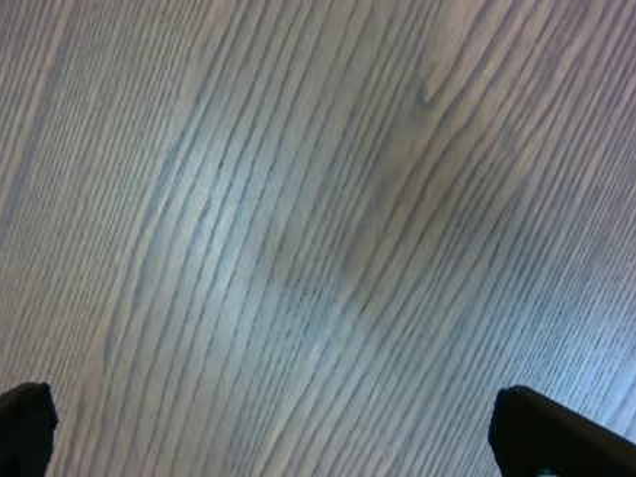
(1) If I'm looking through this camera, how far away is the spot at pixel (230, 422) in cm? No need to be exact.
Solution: 28 cm
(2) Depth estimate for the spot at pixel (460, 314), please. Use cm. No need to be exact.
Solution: 28 cm
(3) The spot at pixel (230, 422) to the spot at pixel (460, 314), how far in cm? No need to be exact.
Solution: 15 cm
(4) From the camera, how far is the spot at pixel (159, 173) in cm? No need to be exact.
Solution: 27 cm
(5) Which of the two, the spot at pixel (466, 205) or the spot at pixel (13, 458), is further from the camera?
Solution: the spot at pixel (466, 205)
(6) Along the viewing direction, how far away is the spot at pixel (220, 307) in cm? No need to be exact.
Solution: 28 cm
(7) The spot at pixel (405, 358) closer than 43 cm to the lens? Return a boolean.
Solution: true
